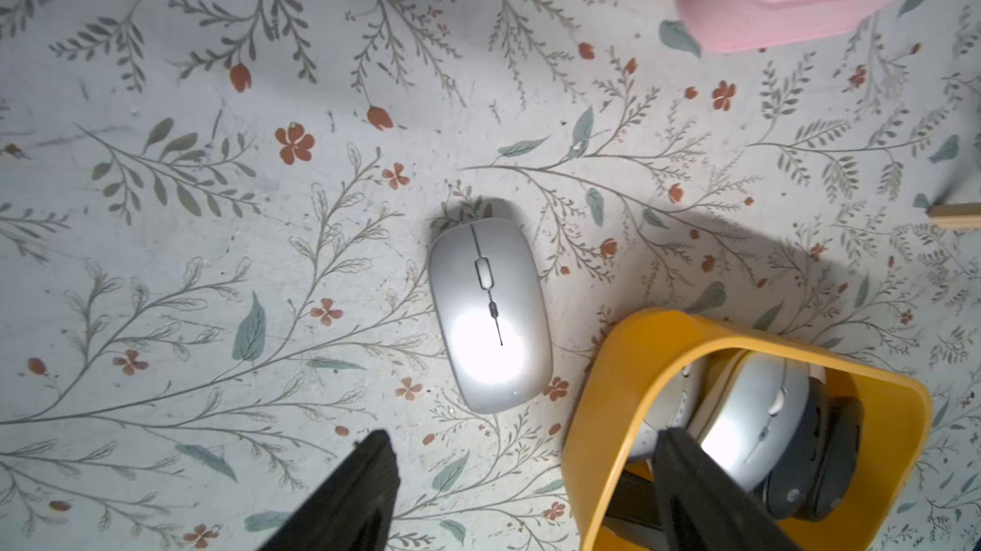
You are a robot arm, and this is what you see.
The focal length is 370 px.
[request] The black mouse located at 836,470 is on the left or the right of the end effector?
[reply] Confirmed: right.
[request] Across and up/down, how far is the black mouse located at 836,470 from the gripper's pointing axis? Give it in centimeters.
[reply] Move 21.2 cm right and 15.2 cm down.
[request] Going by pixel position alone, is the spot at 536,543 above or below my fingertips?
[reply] In the picture, the spot at 536,543 is below the fingertips.
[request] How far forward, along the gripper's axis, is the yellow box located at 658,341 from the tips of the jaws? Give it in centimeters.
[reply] 8.7 cm along the approach axis.
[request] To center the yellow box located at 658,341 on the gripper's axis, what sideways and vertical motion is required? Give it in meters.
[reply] You'd move 0.073 m right and 0.044 m down.
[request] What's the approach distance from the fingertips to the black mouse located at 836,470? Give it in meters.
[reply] It's 0.091 m.
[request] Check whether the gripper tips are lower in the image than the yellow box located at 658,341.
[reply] Yes.
